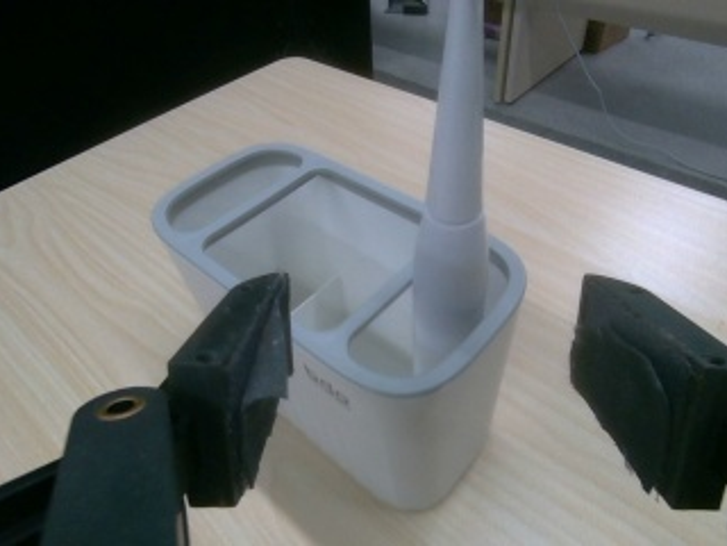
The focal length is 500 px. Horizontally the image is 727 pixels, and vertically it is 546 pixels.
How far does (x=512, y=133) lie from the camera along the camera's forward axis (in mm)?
433

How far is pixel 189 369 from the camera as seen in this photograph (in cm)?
6.7

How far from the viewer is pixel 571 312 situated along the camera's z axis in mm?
292

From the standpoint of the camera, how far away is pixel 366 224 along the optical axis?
225mm

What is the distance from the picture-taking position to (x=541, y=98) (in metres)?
1.744

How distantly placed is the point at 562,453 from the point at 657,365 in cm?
18.7

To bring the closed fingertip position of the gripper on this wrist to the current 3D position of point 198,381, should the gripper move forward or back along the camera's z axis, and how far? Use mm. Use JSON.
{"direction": "back", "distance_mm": 44}

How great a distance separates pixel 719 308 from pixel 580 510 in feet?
0.524

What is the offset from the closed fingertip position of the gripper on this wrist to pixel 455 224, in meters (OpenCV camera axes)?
(0.010, -0.020, 0.020)

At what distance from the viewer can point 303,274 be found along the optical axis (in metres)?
0.271

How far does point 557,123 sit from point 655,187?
1.407m

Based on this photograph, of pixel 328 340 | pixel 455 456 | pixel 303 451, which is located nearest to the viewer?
pixel 328 340

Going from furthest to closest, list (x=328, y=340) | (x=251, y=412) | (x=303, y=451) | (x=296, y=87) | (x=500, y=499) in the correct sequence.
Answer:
1. (x=296, y=87)
2. (x=303, y=451)
3. (x=500, y=499)
4. (x=328, y=340)
5. (x=251, y=412)

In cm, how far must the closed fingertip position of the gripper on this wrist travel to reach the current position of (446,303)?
4.0

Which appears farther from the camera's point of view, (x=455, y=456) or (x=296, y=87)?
(x=296, y=87)

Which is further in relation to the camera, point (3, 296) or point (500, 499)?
point (3, 296)

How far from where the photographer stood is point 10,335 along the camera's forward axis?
0.320m

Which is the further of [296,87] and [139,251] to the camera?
[296,87]

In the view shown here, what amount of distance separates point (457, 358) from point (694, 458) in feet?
0.263

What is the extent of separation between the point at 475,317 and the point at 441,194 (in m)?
0.047

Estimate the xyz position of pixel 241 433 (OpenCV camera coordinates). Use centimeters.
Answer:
(-1.7, 2.3, 7.2)

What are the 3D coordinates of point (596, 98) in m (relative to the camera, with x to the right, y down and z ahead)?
(0.831, -0.620, 1.714)

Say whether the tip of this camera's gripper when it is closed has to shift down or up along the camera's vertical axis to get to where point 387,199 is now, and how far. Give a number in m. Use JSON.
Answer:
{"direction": "up", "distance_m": 0.037}

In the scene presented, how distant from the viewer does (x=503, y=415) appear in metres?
0.252

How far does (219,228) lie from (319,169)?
5.3 centimetres

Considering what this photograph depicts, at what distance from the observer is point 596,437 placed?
0.238 m

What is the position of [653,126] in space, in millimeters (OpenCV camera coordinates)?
(958, -485, 1578)
